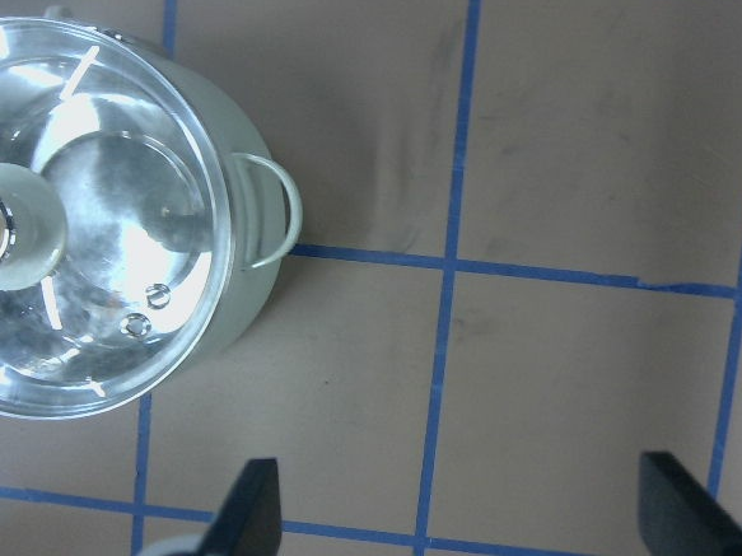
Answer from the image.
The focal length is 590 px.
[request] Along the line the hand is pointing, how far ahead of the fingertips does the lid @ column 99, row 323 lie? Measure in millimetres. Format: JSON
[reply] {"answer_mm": 272}
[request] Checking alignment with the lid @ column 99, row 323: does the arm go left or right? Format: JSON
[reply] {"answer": "left"}
